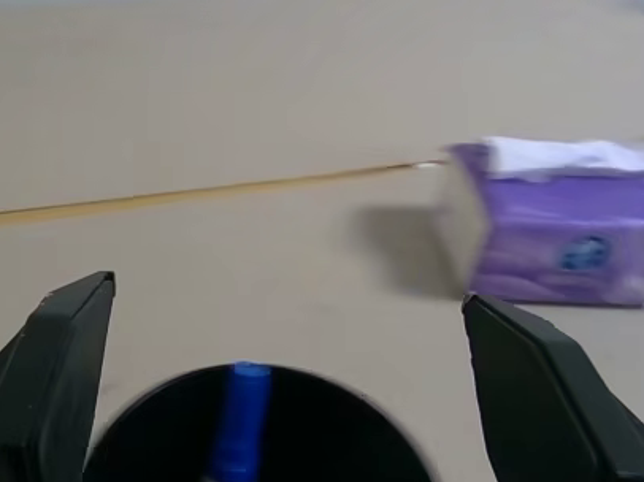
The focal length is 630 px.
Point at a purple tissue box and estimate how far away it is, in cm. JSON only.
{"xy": [603, 241], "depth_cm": 35.0}
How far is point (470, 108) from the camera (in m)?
0.626
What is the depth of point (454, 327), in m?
0.367
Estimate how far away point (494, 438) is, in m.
0.111
